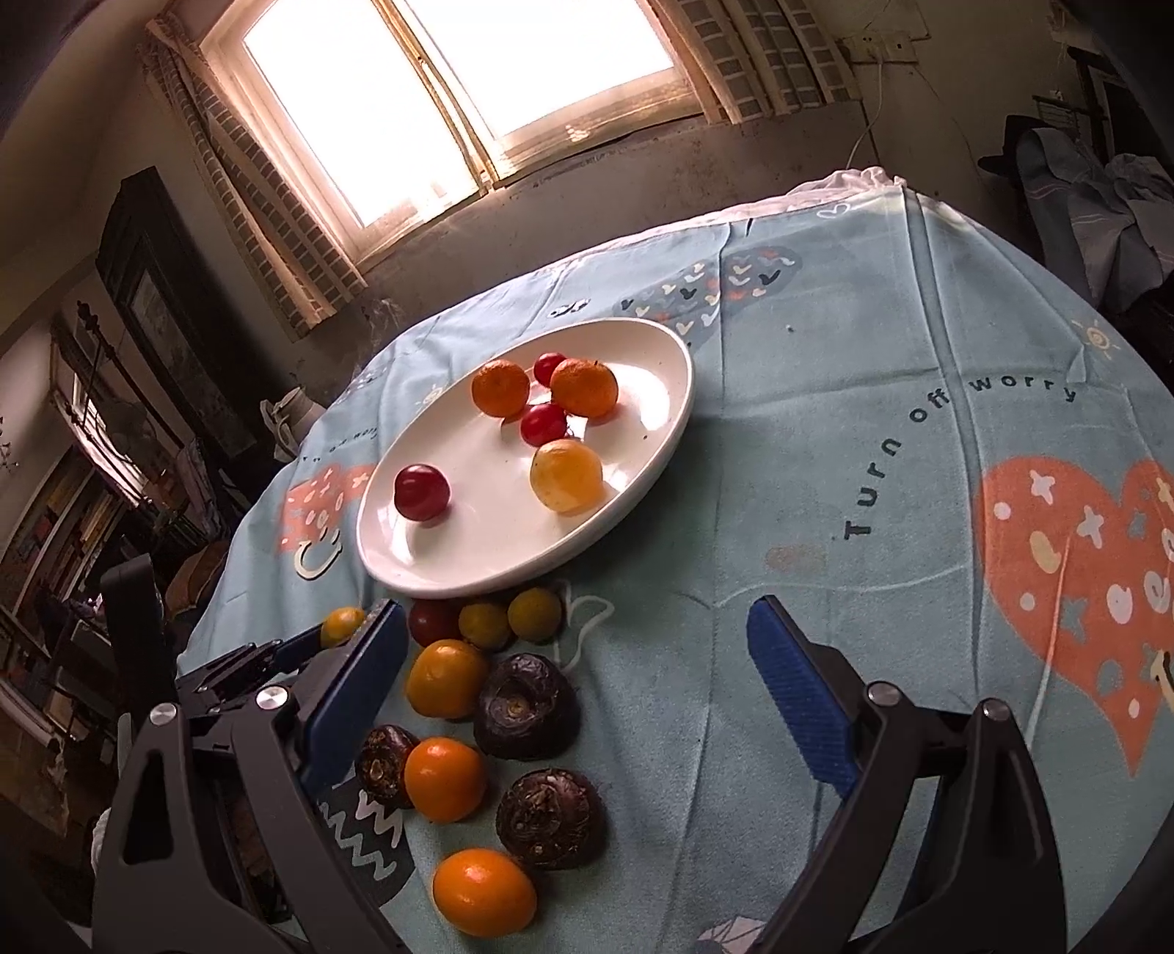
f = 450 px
The physical width of the orange-yellow fruit at (585, 389) comes out to 4.4 centimetres.
The estimated distance from the white plate at (495, 538) to the orange-yellow fruit at (585, 389) is 10.8 centimetres.
